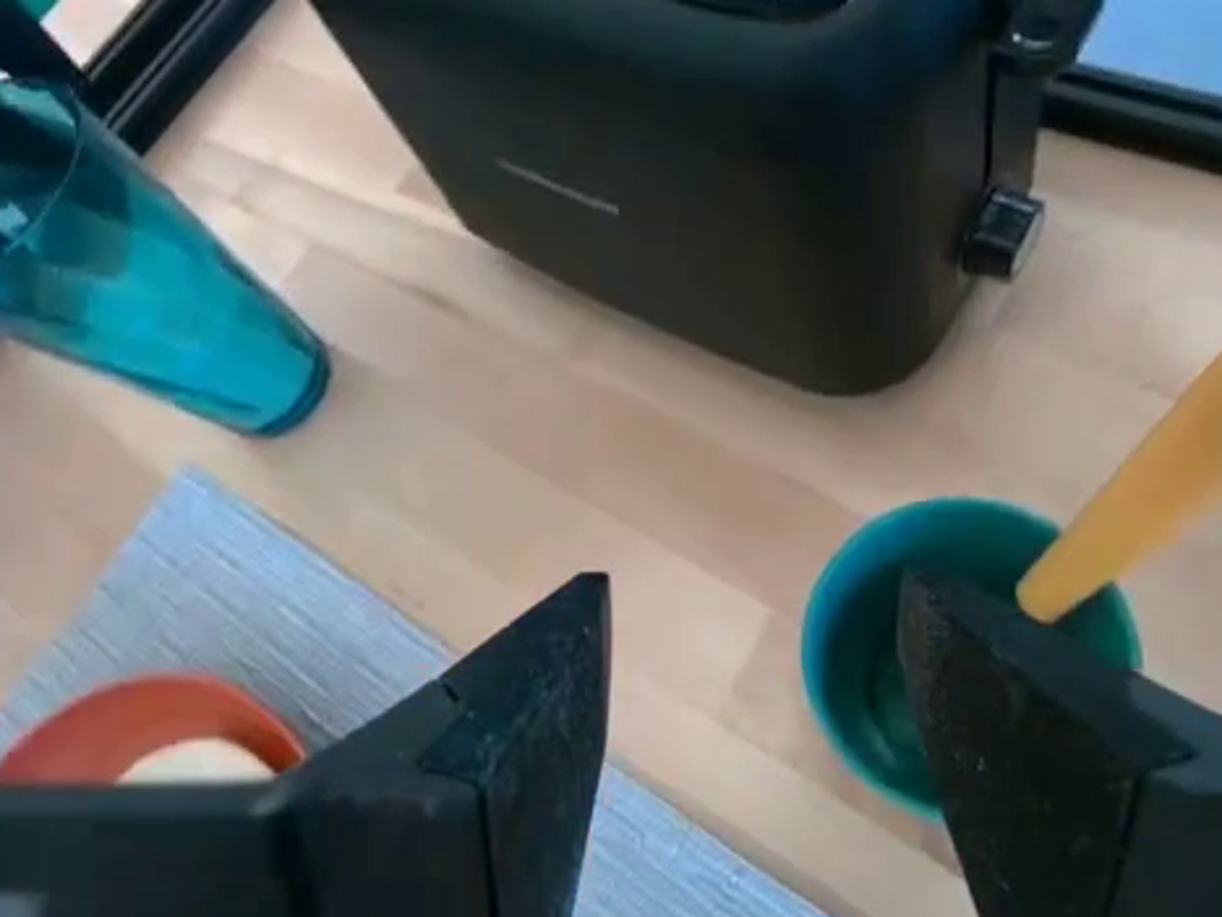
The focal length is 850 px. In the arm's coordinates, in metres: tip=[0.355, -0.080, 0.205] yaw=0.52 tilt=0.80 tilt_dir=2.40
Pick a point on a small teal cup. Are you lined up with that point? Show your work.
Small teal cup: at (873, 683)
Spot straight below the gripper: (885, 738)
Offset right in the picture ≈ -0.002 m
Offset up in the picture ≈ 0.017 m
Picture right, in the arm's axes = (cos(yaw), sin(yaw)) = (cos(0.52), sin(0.52)) = (0.868, 0.497)
Picture up, in the arm's axes = (-sin(yaw), cos(yaw)) = (-0.497, 0.868)
Move = offset right × picture right + offset up × picture up = -0.002 × (0.868, 0.497) + 0.017 × (-0.497, 0.868) = (-0.010, 0.014) m
Target = tip + move = (0.355, -0.080) + (-0.010, 0.014) = (0.345, -0.066) m
Distance to move = √((-0.010)² + 0.014²) = 0.017 m
Lined up (within 0.02 m)? 0.017 < 0.02, so yes
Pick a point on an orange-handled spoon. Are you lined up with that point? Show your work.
Orange-handled spoon: at (1176, 484)
Spot straight below the gripper: (885, 738)
Offset right in the picture ≈ 0.070 m
Offset up in the picture ≈ 0.036 m
Picture right, in the arm's axes = (cos(yaw), sin(yaw)) = (cos(0.52), sin(0.52)) = (0.868, 0.497)
Picture up, in the arm's axes = (-sin(yaw), cos(yaw)) = (-0.497, 0.868)
Move = offset right × picture right + offset up × picture up = 0.070 × (0.868, 0.497) + 0.036 × (-0.497, 0.868) = (0.043, 0.066) m
Target = tip + move = (0.355, -0.080) + (0.043, 0.066) = (0.398, -0.014) m
Distance to move = √(0.043² + 0.066²) = 0.079 m
Lined up (within 0.02 m)? 0.079 ≥ 0.02, so no
